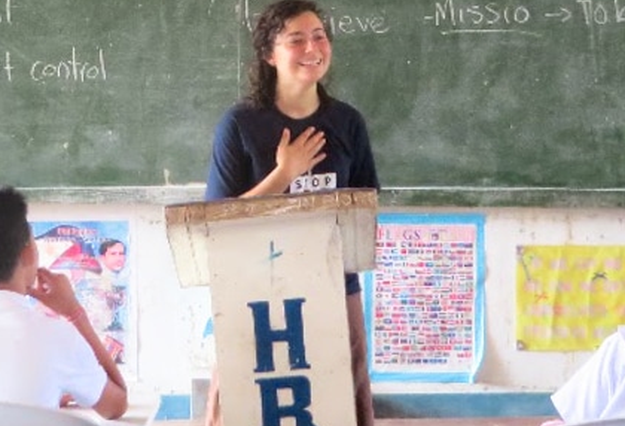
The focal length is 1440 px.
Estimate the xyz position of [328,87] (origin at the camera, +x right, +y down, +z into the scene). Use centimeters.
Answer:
(5, -38, 437)

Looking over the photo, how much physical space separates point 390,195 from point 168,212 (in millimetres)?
2250

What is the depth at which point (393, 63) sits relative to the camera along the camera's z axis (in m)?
4.41

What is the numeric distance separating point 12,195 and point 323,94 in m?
0.79

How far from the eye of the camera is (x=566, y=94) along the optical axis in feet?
14.5

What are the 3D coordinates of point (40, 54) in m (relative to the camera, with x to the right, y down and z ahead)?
(-0.83, -0.48, 4.37)

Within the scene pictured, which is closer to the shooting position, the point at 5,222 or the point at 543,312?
the point at 5,222

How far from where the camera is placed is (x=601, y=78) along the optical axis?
14.5ft

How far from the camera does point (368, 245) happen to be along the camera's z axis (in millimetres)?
2421

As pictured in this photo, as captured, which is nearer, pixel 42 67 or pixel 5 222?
pixel 5 222

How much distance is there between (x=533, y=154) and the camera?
14.5 ft

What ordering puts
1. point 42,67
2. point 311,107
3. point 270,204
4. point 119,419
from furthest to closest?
point 42,67 → point 311,107 → point 119,419 → point 270,204

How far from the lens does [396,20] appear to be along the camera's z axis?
440cm

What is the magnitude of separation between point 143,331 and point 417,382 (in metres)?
0.87

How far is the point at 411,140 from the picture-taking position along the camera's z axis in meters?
4.42

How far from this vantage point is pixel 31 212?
448 centimetres

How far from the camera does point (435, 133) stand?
4419 mm

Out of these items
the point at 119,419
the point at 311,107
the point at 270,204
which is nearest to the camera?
the point at 270,204

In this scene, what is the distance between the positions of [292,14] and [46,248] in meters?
1.59

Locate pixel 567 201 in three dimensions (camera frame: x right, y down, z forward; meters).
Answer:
(0.78, -0.03, 4.43)

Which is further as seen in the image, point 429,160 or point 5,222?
point 429,160

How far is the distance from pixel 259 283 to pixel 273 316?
0.06 meters

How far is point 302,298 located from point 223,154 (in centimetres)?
100
